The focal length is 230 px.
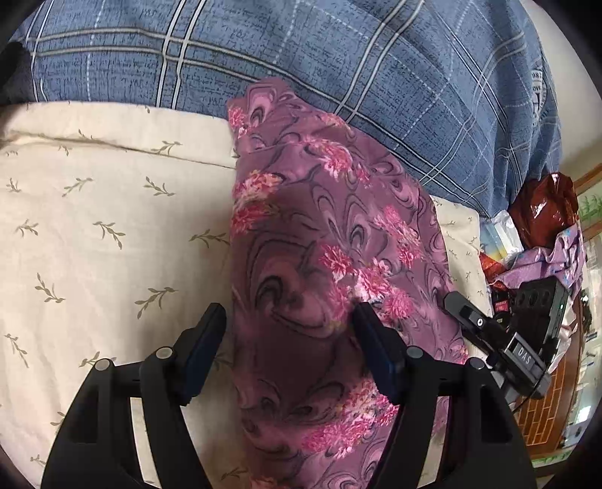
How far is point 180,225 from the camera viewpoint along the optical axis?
143mm

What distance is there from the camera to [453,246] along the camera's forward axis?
29.9 cm

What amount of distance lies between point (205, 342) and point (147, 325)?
0.06m

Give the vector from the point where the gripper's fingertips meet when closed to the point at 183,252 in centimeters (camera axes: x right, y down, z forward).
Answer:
(-7.0, -3.2, 0.6)

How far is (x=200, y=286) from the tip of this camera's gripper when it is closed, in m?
0.06

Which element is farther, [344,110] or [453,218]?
[453,218]

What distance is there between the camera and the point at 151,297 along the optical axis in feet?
0.38

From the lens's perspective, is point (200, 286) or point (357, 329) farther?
point (200, 286)

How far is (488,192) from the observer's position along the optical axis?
300mm

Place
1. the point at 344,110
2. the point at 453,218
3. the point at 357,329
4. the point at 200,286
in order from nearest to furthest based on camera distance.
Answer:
1. the point at 357,329
2. the point at 200,286
3. the point at 344,110
4. the point at 453,218

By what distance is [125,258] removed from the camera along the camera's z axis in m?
0.12

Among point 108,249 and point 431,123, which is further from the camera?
point 431,123

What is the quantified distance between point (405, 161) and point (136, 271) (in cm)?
27.3

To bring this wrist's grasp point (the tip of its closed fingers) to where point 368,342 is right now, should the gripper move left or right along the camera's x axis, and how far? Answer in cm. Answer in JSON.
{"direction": "right", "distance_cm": 3.2}

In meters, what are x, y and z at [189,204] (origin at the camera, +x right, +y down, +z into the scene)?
(-0.074, -0.031, 0.152)

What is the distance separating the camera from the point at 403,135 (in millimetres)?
202

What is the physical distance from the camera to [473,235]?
1.085 feet

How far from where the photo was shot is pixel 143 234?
12.7cm

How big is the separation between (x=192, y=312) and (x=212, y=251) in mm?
42

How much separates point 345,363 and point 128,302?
123 millimetres

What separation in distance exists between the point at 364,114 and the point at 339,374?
0.676ft

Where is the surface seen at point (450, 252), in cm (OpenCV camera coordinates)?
(23.6, 0.7, 28.9)

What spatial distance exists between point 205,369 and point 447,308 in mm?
173

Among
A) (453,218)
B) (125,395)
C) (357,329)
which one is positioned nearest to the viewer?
(125,395)

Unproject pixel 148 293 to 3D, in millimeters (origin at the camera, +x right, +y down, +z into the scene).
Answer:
(-87, 27, 117)

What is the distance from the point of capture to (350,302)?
4.13 inches

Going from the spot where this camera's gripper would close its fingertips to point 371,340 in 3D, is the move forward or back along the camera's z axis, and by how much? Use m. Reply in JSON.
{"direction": "back", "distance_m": 0.044}
